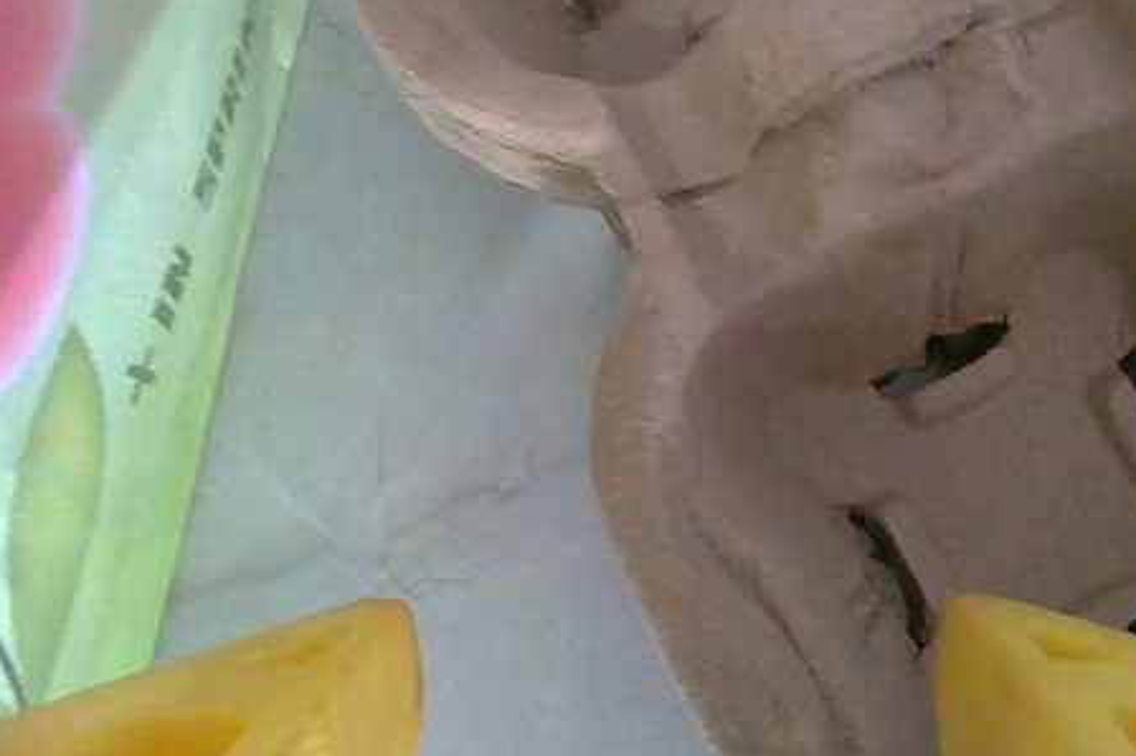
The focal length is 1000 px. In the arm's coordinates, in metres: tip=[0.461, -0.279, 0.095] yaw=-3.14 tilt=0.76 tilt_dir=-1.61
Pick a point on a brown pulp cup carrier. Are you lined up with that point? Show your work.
Brown pulp cup carrier: pixel (886, 173)
Where the gripper would land, going straight down: (671, 649)
Gap right in the picture ≈ 0.025 m
Gap up in the picture ≈ 0.051 m
Picture right, in the arm's axes = (cos(yaw), sin(yaw)) = (cos(-3.14), sin(-3.14)) = (-1.000, -0.002)
Picture up, in the arm's axes = (-sin(yaw), cos(yaw)) = (0.002, -1.000)
Move = gap right × picture right + gap up × picture up = 0.025 × (-1.000, -0.002) + 0.051 × (0.002, -1.000) = (-0.025, -0.051) m
New position = tip + move = (0.461, -0.279) + (-0.025, -0.051) = (0.436, -0.330) m
Length of the move = √((-0.025)² + (-0.051)²) = 0.057 m
Lined up (within 0.02 m)? 0.057 ≥ 0.02, so no
